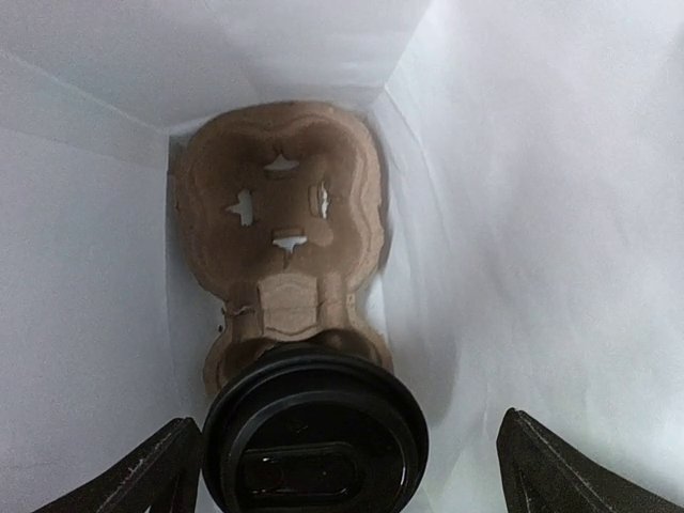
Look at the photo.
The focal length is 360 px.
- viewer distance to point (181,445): 0.084 m
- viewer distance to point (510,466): 0.089 m
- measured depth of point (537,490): 0.074 m
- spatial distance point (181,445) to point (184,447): 0.003 m
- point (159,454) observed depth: 0.073 m
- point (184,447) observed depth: 0.086 m
